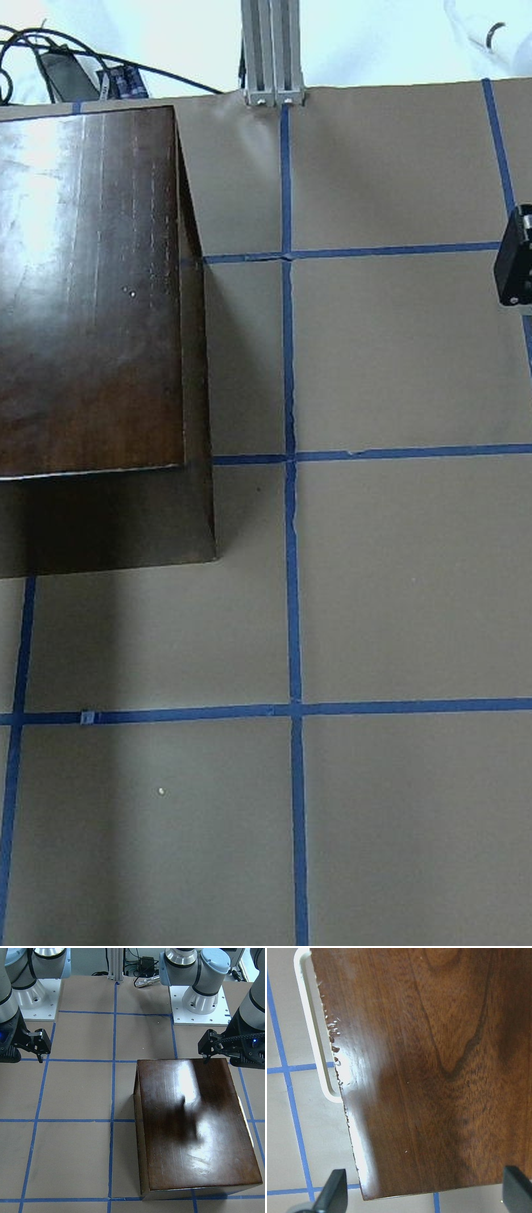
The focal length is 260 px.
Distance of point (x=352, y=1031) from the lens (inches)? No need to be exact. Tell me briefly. Close to 8 inches.
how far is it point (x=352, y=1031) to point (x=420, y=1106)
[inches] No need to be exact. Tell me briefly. Somewhere around 3 inches.
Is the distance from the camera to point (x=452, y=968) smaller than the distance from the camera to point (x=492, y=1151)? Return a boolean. true
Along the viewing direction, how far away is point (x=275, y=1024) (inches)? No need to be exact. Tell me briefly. Close to 17 inches.
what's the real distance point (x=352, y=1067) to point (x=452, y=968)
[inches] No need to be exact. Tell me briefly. Just about 5 inches.
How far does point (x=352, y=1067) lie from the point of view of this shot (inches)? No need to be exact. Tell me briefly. 9 inches, roughly.
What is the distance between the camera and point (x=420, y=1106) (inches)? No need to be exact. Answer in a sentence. Its depth is about 9 inches.
